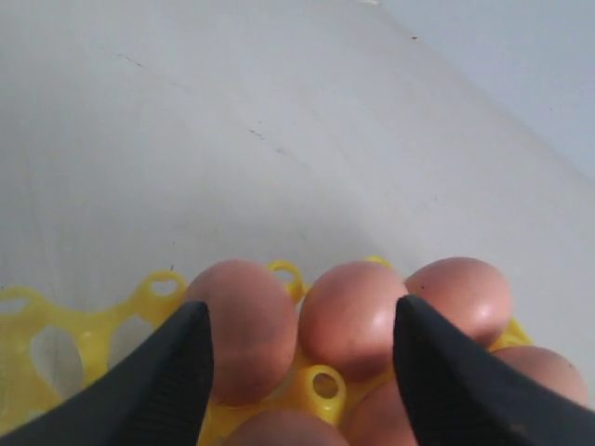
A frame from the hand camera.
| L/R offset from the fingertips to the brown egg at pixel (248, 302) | left by 16 mm |
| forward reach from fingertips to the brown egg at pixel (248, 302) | 26 mm |
